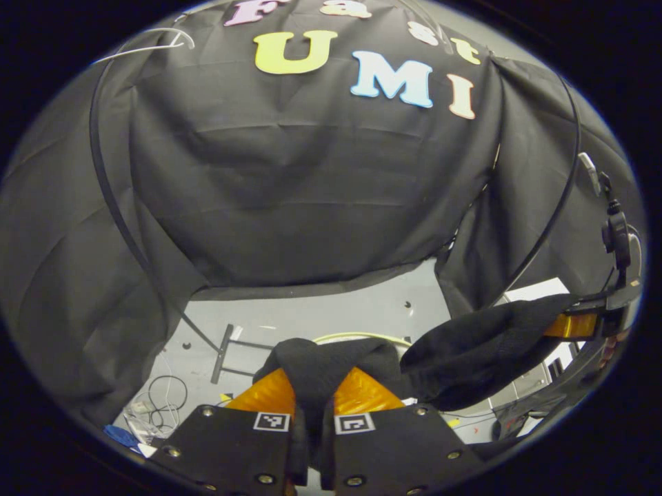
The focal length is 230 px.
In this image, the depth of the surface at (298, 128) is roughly 65cm.
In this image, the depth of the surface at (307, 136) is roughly 67cm.
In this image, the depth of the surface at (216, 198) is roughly 77cm.
